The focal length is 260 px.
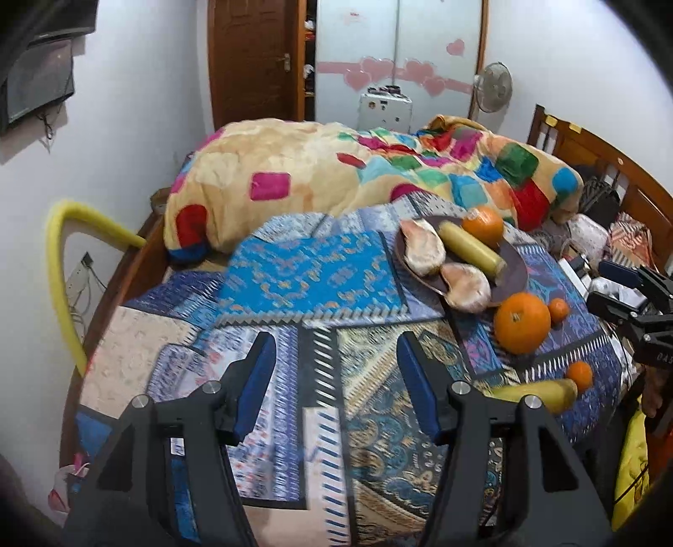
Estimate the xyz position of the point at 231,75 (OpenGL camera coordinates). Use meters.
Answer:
(-1.024, 1.887, -1.803)

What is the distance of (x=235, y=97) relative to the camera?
6.479 ft

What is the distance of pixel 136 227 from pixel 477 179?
5.390 feet

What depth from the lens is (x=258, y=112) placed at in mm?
2120

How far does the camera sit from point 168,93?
4.119ft

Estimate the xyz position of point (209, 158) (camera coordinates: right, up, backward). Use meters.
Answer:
(-0.341, 0.301, -0.581)

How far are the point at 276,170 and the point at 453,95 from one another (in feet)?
6.55

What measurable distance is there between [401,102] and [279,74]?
1.31m

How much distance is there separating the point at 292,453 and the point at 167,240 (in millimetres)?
584

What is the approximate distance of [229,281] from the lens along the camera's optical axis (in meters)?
0.30

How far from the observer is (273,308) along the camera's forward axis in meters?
0.27

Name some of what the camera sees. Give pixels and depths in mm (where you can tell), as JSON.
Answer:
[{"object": "plate", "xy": [511, 272], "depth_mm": 294}, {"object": "yellow padded rail", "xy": [54, 269]}, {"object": "patterned blue blanket", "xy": [311, 277], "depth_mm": 301}]

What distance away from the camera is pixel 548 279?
303mm

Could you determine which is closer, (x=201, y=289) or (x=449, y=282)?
(x=449, y=282)

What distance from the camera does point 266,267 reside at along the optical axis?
31.3cm

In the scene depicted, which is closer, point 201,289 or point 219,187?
point 201,289

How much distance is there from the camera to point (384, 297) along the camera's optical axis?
0.28 meters

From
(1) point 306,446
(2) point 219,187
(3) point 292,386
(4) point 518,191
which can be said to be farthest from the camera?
(4) point 518,191
